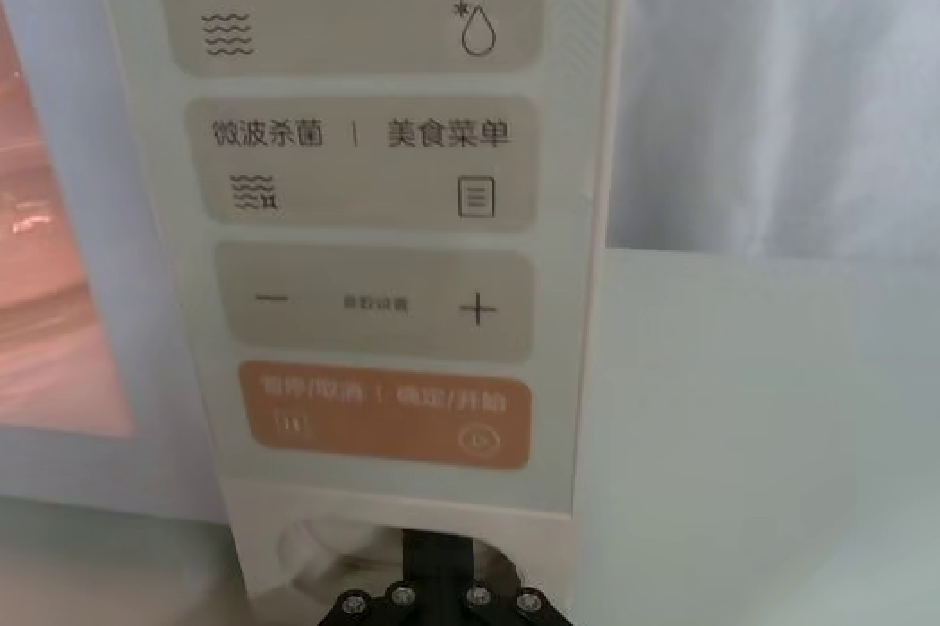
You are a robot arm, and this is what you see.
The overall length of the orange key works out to two inches.
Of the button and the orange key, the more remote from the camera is the button.
